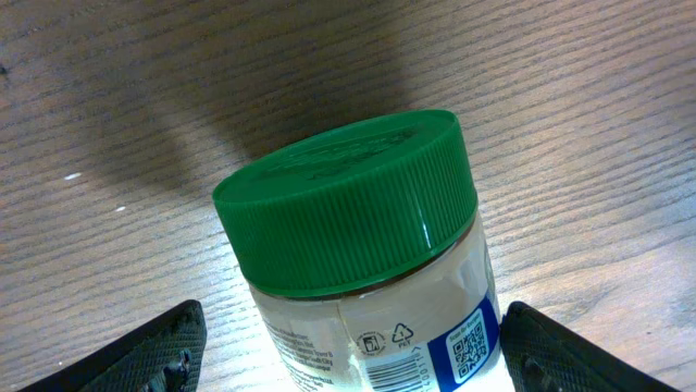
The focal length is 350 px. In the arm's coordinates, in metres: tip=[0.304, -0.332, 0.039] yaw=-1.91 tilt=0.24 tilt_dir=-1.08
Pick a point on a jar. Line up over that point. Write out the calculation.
Jar: pixel (359, 273)
Going straight down, the gripper lands at: (347, 321)
Gap right in the image ≈ 0.000 m
Gap up in the image ≈ 0.025 m
Image right, in the arm's axes = (cos(yaw), sin(yaw)) = (cos(-1.91), sin(-1.91)) = (-0.333, -0.943)
Image up, in the arm's axes = (-sin(yaw), cos(yaw)) = (0.943, -0.333)
Move = gap right × image right + gap up × image up = 0.000 × (-0.333, -0.943) + 0.025 × (0.943, -0.333) = (0.024, -0.008) m
Target = tip + move = (0.304, -0.332) + (0.024, -0.008) = (0.328, -0.340) m
Distance to move = √(0.024² + (-0.008)²) = 0.025 m
Lined up before moving (within 0.02 m)? 0.025 ≥ 0.02, so no
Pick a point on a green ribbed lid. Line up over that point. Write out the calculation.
Green ribbed lid: pixel (348, 201)
Going straight down, the gripper lands at: (347, 321)
Gap right in the image ≈ -0.002 m
Gap up in the image ≈ 0.039 m
Image right, in the arm's axes = (cos(yaw), sin(yaw)) = (cos(-1.91), sin(-1.91)) = (-0.333, -0.943)
Image up, in the arm's axes = (-sin(yaw), cos(yaw)) = (0.943, -0.333)
Move = gap right × image right + gap up × image up = -0.002 × (-0.333, -0.943) + 0.039 × (0.943, -0.333) = (0.037, -0.011) m
Target = tip + move = (0.304, -0.332) + (0.037, -0.011) = (0.341, -0.343) m
Distance to move = √(0.037² + (-0.011)²) = 0.039 m
Lined up before moving (within 0.02 m)? 0.039 ≥ 0.02, so no
